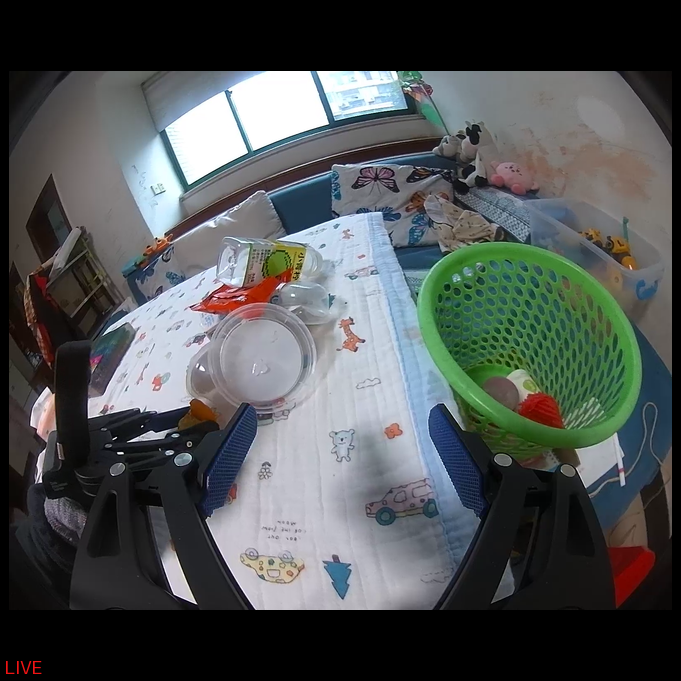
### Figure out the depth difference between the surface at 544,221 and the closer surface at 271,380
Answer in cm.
26.3 centimetres

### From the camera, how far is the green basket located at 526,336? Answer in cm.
33.9 centimetres

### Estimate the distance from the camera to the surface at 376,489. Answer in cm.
14.9 centimetres

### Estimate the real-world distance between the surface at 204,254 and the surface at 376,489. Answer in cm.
134.3 centimetres

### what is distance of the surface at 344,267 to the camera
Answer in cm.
37.5 centimetres

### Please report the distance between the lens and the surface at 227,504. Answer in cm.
16.1 centimetres

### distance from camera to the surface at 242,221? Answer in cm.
109.0 centimetres

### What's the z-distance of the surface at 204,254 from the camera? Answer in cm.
113.4 centimetres

